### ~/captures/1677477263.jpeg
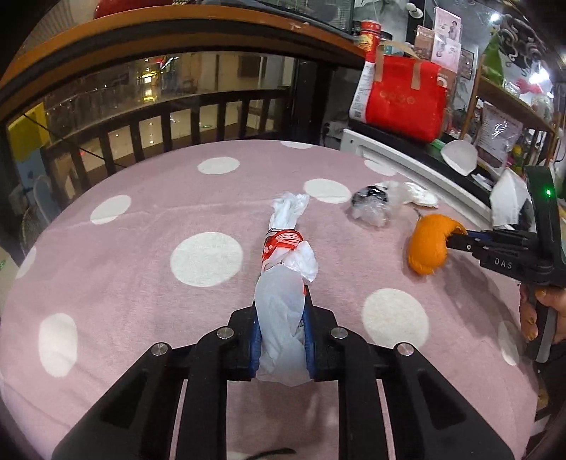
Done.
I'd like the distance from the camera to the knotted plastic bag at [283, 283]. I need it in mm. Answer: ~103 millimeters
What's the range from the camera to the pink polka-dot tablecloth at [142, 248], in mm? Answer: ~197 millimeters
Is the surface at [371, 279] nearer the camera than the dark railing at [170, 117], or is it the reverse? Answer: the surface at [371, 279]
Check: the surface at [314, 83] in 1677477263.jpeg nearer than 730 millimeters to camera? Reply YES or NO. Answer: NO
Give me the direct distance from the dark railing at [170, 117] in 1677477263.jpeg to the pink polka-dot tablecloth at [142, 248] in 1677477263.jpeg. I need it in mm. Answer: ~837 millimeters
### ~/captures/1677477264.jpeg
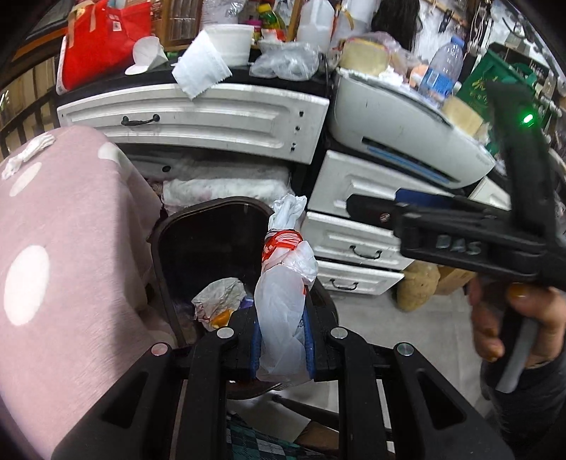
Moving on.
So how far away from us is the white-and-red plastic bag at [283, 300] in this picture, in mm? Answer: ~98 millimeters
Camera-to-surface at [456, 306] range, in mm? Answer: ~945 millimeters
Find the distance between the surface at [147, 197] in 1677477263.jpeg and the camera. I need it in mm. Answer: ~263 millimeters
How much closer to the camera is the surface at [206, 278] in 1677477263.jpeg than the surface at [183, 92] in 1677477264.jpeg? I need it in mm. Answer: 132 millimeters
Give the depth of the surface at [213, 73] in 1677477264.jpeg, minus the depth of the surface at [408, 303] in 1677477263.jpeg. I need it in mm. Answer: 112 millimeters
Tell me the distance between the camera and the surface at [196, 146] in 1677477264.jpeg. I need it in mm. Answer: ~418 millimeters
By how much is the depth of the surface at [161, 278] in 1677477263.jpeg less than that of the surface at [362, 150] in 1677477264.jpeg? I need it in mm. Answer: 232 millimeters
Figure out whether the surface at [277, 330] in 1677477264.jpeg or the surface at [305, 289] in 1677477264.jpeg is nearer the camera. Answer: the surface at [277, 330] in 1677477264.jpeg
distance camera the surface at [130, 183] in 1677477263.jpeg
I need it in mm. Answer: ~287 millimeters
